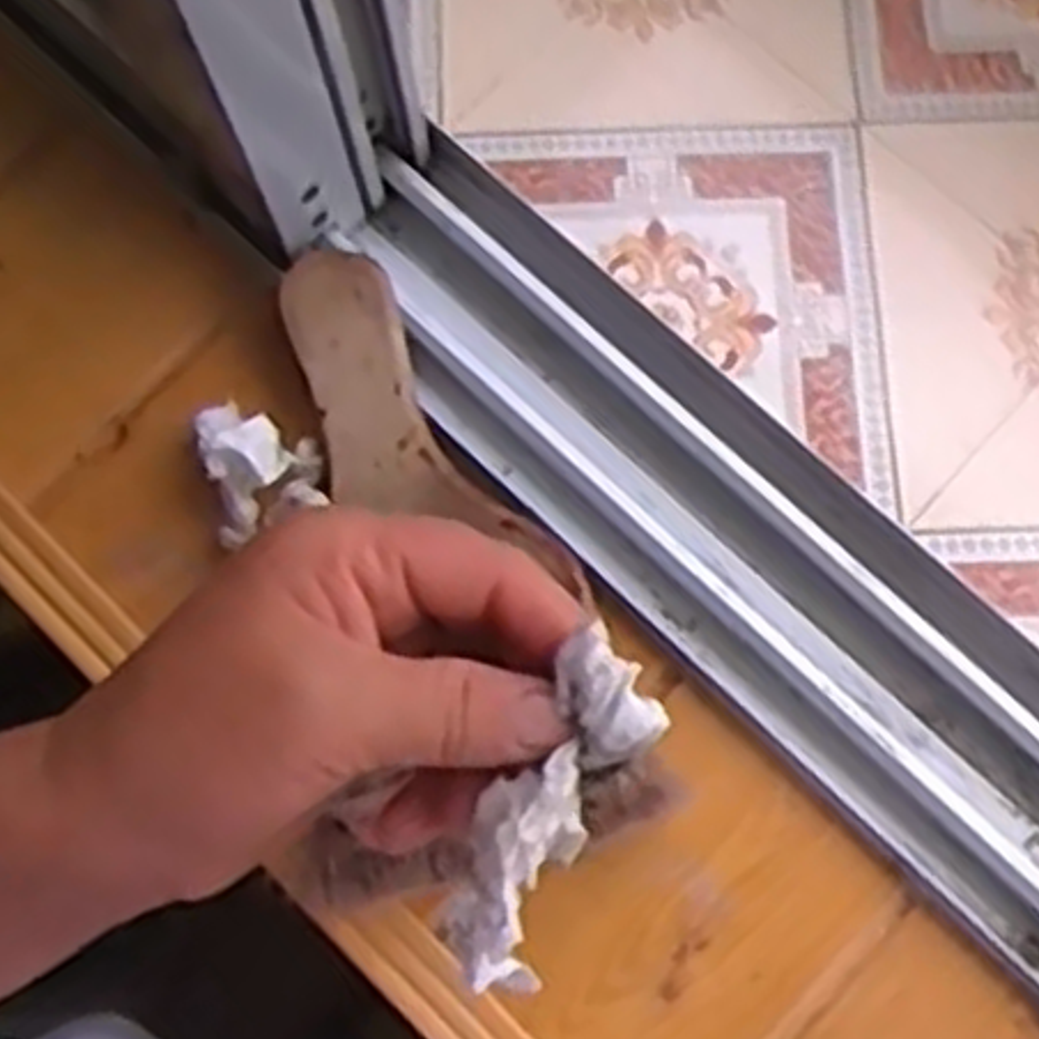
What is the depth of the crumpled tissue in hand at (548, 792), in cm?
32.0
